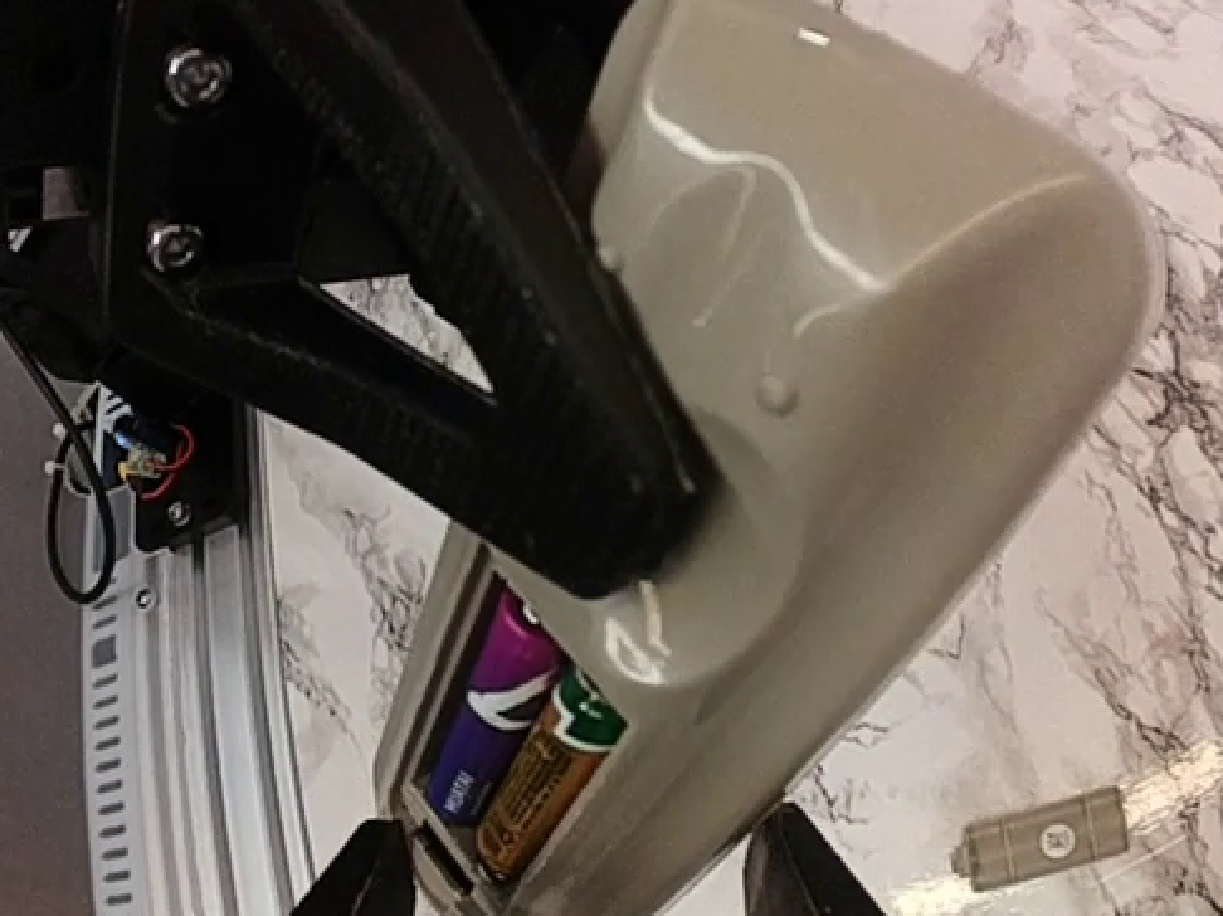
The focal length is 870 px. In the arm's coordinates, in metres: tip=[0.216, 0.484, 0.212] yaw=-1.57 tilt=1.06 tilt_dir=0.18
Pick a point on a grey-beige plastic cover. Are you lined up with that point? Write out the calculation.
Grey-beige plastic cover: pixel (892, 285)
Going straight down, the gripper lands at: (580, 850)
Gap right in the image ~ 0.038 m
Gap up in the image ~ 0.026 m
Image right, in the arm's axes = (cos(yaw), sin(yaw)) = (cos(-1.57), sin(-1.57)) = (0.001, -1.000)
Image up, in the arm's axes = (-sin(yaw), cos(yaw)) = (1.000, 0.001)
Move = gap right * image right + gap up * image up = 0.038 * (0.001, -1.000) + 0.026 * (1.000, 0.001) = (0.026, -0.038) m
New position = tip + move = (0.216, 0.484) + (0.026, -0.038) = (0.242, 0.446) m
Length of the move = sqrt(0.026**2 + (-0.038)**2) = 0.046 m
Lined up (within 0.02 m)? 0.046 >= 0.02, so no
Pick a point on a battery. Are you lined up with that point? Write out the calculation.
Battery: pixel (517, 663)
Going straight down, the gripper lands at: (580, 850)
Gap right in the image ~ -0.001 m
Gap up in the image ~ 0.018 m
Image right, in the arm's axes = (cos(yaw), sin(yaw)) = (cos(-1.57), sin(-1.57)) = (0.001, -1.000)
Image up, in the arm's axes = (-sin(yaw), cos(yaw)) = (1.000, 0.001)
Move = gap right * image right + gap up * image up = -0.001 * (0.001, -1.000) + 0.018 * (1.000, 0.001) = (0.018, 0.001) m
New position = tip + move = (0.216, 0.484) + (0.018, 0.001) = (0.234, 0.485) m
Length of the move = sqrt(0.018**2 + 0.001**2) = 0.018 m
Lined up (within 0.02 m)? 0.018 < 0.02, so yes
